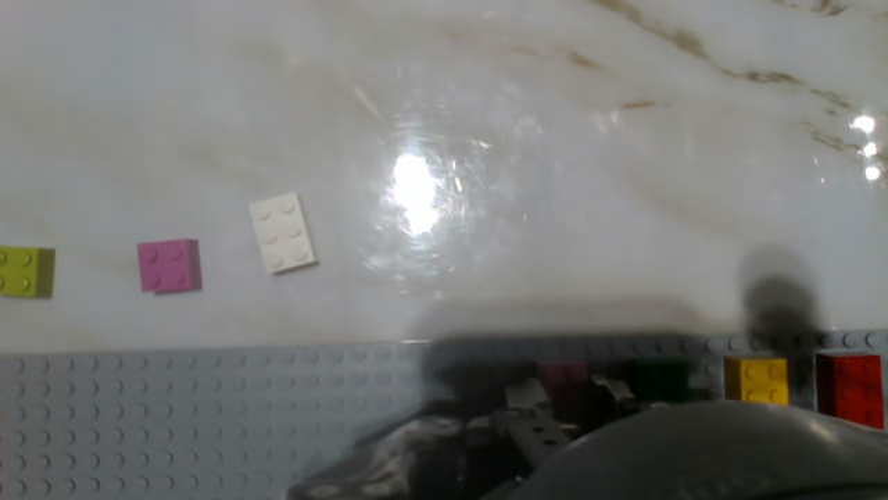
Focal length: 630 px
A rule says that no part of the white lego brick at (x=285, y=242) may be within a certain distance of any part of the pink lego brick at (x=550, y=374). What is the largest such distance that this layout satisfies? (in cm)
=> 8.2
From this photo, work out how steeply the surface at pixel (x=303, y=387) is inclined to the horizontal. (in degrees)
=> 4
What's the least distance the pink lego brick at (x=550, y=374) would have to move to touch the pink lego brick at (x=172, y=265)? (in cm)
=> 11.5
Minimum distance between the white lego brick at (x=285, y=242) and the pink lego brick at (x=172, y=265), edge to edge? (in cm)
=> 2.0
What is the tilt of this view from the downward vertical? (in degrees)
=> 3
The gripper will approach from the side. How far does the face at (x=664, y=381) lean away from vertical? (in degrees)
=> 84
